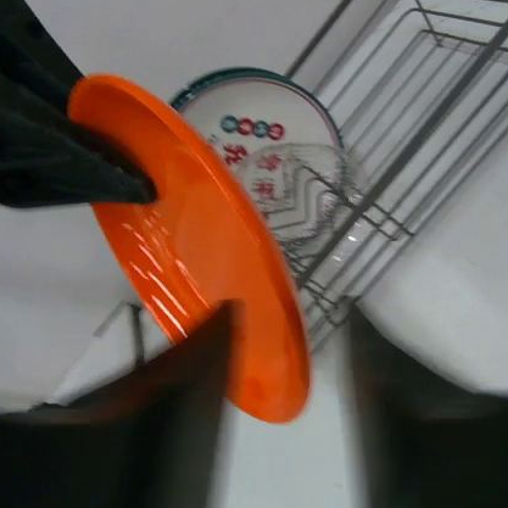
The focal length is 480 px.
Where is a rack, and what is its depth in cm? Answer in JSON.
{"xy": [446, 63], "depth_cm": 52.5}
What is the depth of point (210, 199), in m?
0.180
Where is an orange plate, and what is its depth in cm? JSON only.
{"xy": [197, 247], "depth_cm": 20.6}
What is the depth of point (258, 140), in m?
0.506
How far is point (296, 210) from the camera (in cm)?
54.1
